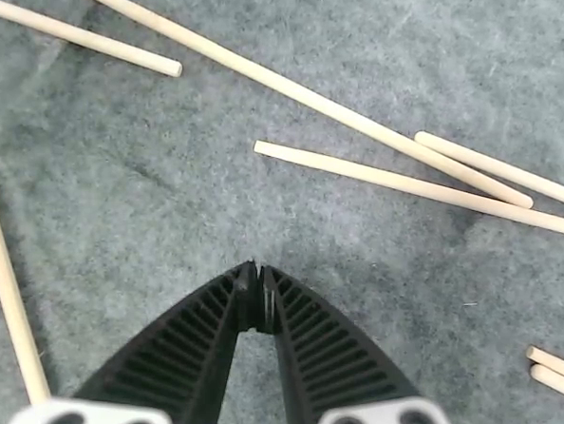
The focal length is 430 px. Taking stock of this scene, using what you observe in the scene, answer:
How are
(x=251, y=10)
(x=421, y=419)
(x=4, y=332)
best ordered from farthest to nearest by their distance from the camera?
(x=251, y=10) → (x=4, y=332) → (x=421, y=419)

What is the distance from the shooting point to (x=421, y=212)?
0.538 feet

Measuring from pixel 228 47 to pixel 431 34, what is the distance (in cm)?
8.5

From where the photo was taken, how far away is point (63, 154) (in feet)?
0.509

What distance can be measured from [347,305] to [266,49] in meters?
0.104

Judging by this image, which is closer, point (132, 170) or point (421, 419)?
point (421, 419)

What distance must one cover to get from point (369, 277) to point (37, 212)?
120 mm

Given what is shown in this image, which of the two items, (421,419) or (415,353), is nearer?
(421,419)

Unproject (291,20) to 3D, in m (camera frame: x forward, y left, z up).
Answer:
(0.176, -0.004, 0.079)

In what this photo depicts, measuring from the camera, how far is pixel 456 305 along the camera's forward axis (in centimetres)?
15.8

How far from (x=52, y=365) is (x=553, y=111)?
21.1 centimetres

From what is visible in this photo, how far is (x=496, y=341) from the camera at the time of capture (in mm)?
157

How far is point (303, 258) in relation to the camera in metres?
0.156

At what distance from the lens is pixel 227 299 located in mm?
115

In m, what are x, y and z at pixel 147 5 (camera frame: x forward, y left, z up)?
(0.171, 0.054, 0.083)

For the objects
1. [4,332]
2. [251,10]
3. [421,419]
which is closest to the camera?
[421,419]

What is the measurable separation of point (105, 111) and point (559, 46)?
0.625 ft

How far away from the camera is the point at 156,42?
16.8cm

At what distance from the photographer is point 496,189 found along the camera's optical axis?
6.58 inches

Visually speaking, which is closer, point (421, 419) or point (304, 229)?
point (421, 419)

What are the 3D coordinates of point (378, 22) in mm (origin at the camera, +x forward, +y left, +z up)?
(180, -40, 79)

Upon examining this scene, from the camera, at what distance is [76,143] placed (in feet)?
0.513

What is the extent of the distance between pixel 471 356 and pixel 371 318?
3.7cm
